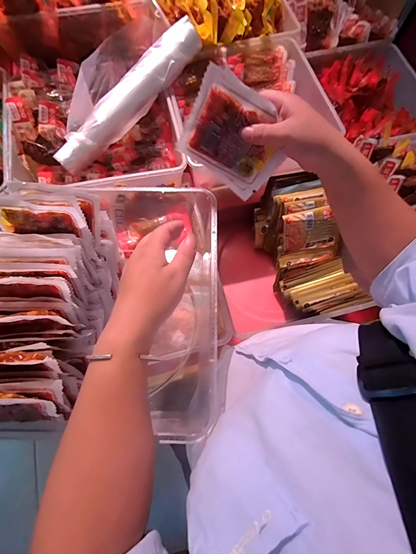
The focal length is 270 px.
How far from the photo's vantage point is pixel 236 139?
0.31 metres

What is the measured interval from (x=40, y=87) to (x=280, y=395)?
64.5 cm

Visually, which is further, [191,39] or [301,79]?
[301,79]

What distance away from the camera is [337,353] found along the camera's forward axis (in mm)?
223

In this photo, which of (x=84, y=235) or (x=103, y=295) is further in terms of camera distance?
(x=103, y=295)

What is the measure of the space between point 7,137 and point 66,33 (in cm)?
23.1

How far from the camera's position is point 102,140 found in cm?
50.3

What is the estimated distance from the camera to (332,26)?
0.65 meters

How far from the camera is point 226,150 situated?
1.060 ft

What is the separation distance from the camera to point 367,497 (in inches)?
5.83

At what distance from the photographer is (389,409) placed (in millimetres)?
172

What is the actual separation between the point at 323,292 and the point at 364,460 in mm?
364

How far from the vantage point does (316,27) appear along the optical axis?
640 mm

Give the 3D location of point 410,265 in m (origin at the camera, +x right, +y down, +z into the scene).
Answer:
(0.205, -0.011, 0.275)

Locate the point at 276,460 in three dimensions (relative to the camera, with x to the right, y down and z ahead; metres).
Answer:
(0.045, 0.121, 0.179)

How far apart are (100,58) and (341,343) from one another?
2.072 ft

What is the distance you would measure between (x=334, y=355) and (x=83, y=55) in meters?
0.70

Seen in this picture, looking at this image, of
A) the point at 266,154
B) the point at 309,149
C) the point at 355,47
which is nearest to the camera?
the point at 309,149

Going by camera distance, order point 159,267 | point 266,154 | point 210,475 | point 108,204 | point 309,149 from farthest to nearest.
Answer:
point 108,204 → point 266,154 → point 309,149 → point 159,267 → point 210,475

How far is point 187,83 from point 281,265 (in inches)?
17.67

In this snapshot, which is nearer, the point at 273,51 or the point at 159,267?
the point at 159,267

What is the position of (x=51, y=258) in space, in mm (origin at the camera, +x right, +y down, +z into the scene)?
(-183, -22, 317)

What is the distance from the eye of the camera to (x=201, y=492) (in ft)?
0.63
